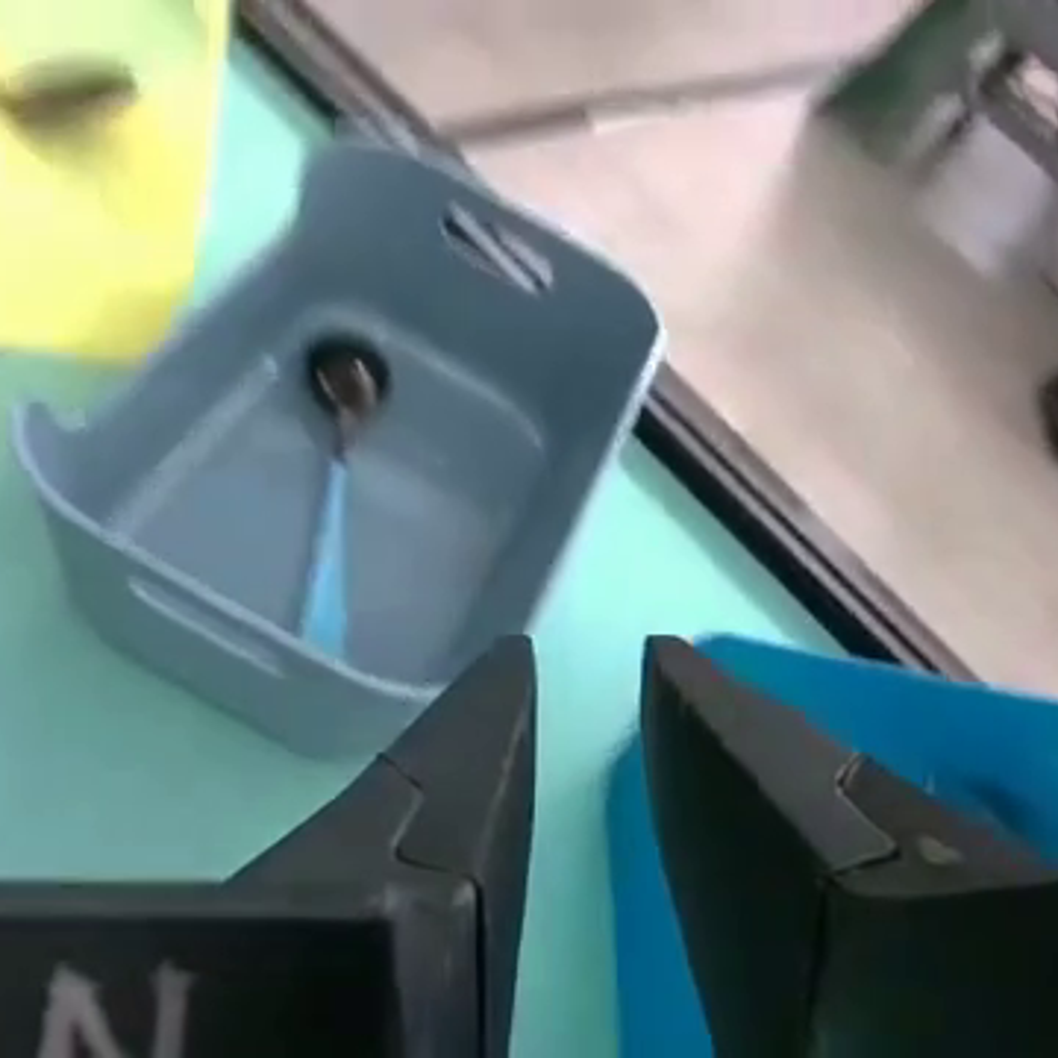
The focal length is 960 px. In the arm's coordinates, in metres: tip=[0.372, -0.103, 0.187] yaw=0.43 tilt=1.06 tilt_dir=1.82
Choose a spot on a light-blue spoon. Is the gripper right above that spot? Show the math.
Light-blue spoon: at (324, 545)
Spot straight below the gripper: (344, 1022)
Offset right in the image ≈ -0.024 m
Offset up in the image ≈ 0.146 m
Image right, in the arm's axes = (cos(yaw), sin(yaw)) = (cos(0.43), sin(0.43)) = (0.909, 0.417)
Image up, in the arm's axes = (-sin(yaw), cos(yaw)) = (-0.417, 0.909)
Move = offset right · image right + offset up · image up = -0.024 · (0.909, 0.417) + 0.146 · (-0.417, 0.909) = (-0.083, 0.123) m
New position = tip + move = (0.372, -0.103) + (-0.083, 0.123) = (0.289, 0.020) m
Length of the move = √((-0.083)² + 0.123²) = 0.148 m
Lined up (within 0.02 m)? 0.148 ≥ 0.02, so no
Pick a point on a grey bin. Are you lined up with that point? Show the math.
Grey bin: at (468, 280)
Spot straight below the gripper: (344, 1022)
Offset right in the image ≈ 0.012 m
Offset up in the image ≈ 0.253 m
Image right, in the arm's axes = (cos(yaw), sin(yaw)) = (cos(0.43), sin(0.43)) = (0.909, 0.417)
Image up, in the arm's axes = (-sin(yaw), cos(yaw)) = (-0.417, 0.909)
Move = offset right · image right + offset up · image up = 0.012 · (0.909, 0.417) + 0.253 · (-0.417, 0.909) = (-0.095, 0.235) m
New position = tip + move = (0.372, -0.103) + (-0.095, 0.235) = (0.277, 0.132) m
Length of the move = √((-0.095)² + 0.235²) = 0.253 m
Lined up (within 0.02 m)? 0.253 ≥ 0.02, so no
